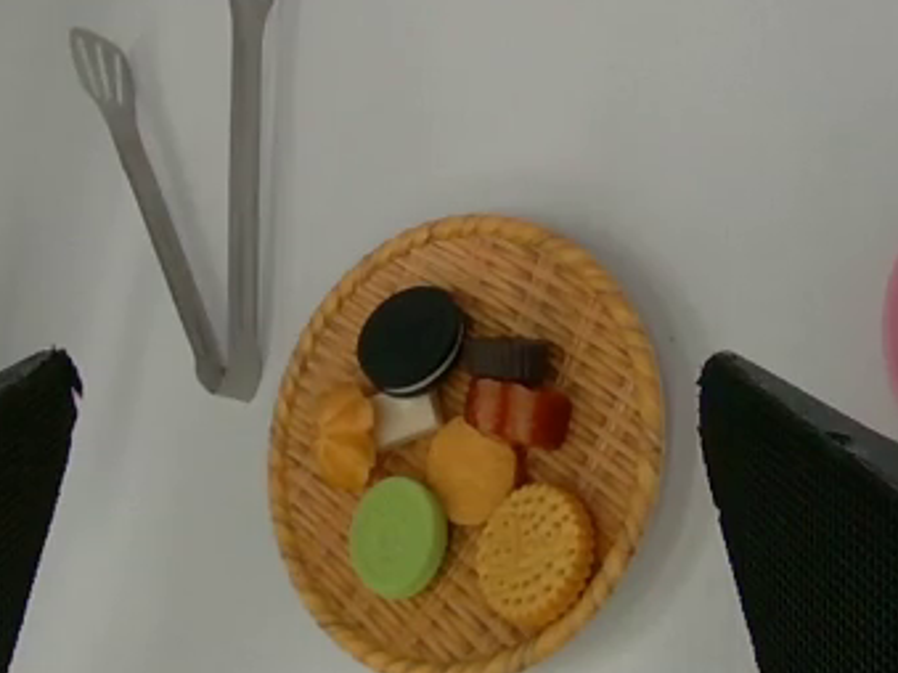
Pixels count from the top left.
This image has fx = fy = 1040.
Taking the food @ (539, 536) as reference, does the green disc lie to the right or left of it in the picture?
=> left
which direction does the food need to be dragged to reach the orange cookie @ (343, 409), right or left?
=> left
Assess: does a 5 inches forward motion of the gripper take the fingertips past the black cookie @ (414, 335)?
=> No
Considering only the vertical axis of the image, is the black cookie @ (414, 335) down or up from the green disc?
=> up
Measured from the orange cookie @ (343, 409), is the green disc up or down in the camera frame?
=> down
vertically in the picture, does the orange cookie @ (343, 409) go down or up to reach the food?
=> down
